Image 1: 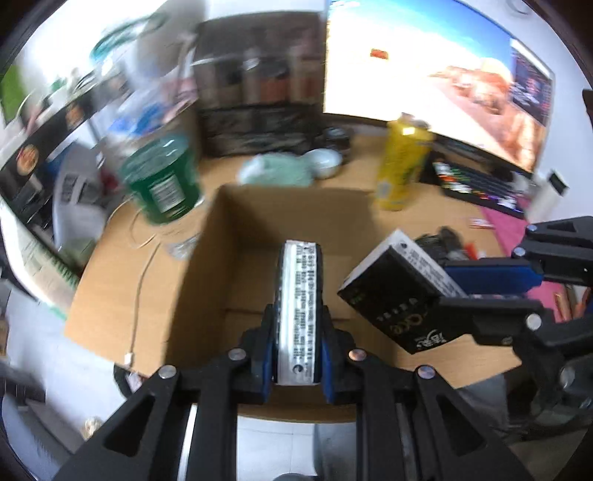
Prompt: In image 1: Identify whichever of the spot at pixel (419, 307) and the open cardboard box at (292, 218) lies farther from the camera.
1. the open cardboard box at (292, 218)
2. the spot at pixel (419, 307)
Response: 1

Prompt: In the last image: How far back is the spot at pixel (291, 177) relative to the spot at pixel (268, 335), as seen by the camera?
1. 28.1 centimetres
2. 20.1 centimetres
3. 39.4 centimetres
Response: 1

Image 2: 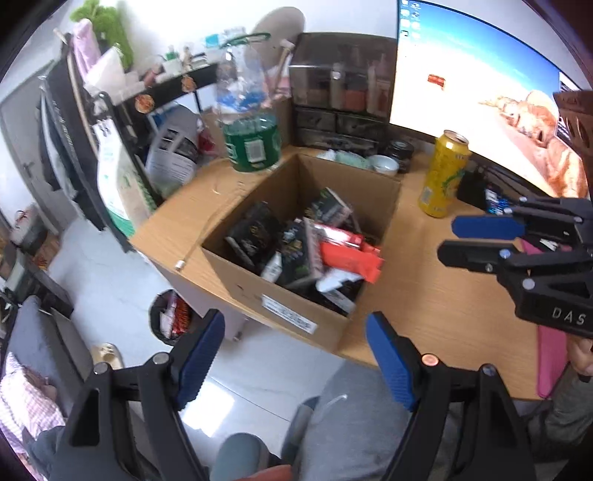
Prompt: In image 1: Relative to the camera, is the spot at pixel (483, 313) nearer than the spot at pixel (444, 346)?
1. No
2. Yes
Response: 2

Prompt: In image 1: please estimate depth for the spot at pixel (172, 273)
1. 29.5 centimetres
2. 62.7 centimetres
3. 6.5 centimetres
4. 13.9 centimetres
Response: 1

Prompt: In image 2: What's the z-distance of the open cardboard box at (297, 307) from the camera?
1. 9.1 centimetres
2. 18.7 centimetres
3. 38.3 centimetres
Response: 2

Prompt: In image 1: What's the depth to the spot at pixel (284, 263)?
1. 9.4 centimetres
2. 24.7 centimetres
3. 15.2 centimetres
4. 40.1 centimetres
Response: 1

